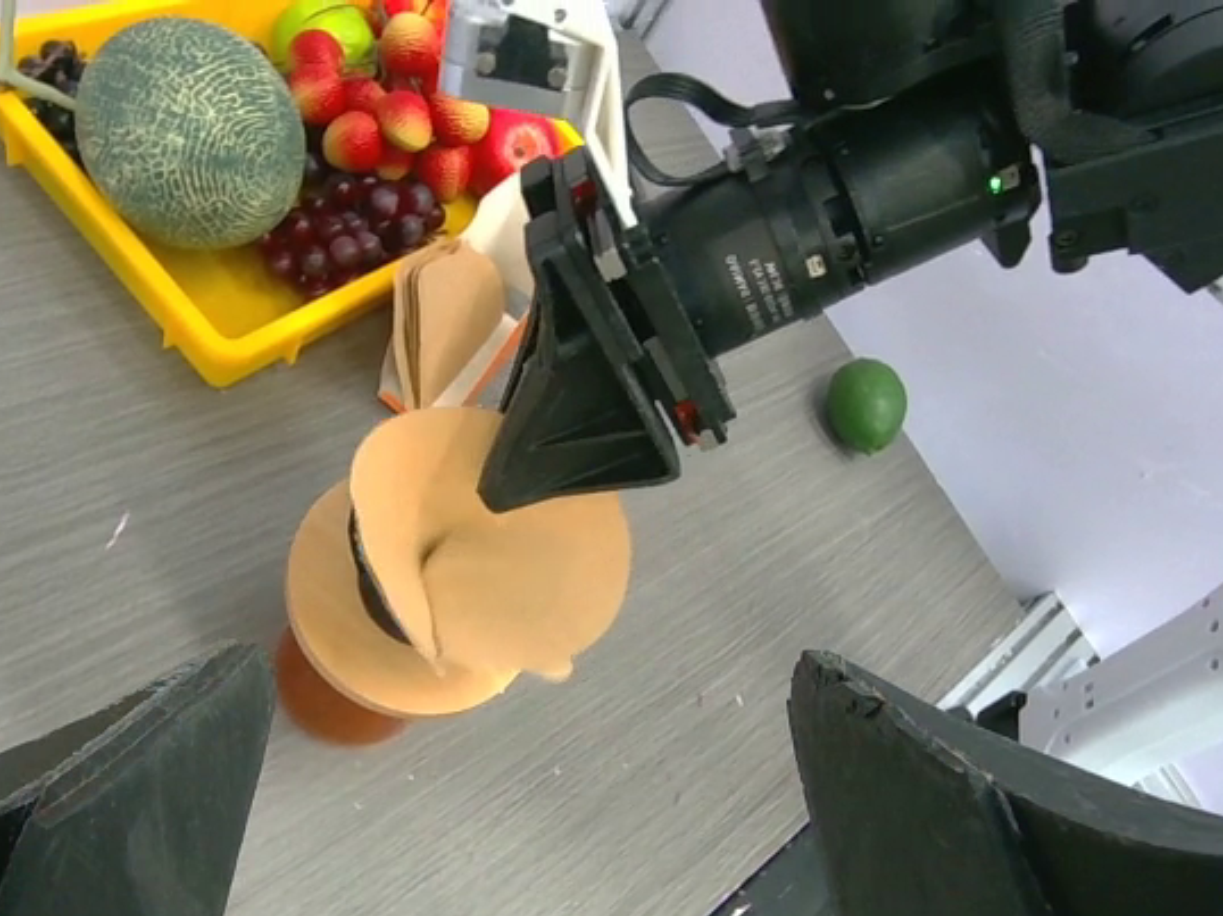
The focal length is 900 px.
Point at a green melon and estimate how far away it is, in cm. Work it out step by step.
Position in the image: (189, 130)
Edges: (78, 134), (303, 134)
Apparent span = 303 − 78 = 225 px
True span ≈ 11.6 cm
Distance from the camera = focal length × true span / apparent span = 900 × 11.6 / 225 = 46.4 cm
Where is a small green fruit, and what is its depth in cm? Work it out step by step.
Position in the image: (867, 407)
Edges: (866, 357), (866, 453)
Apparent span = 453 − 357 = 96 px
True span ≈ 8.5 cm
Distance from the camera = focal length × true span / apparent span = 900 × 8.5 / 96 = 79.7 cm
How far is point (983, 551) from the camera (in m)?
0.841
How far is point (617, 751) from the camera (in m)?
0.582
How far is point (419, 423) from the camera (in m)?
0.343
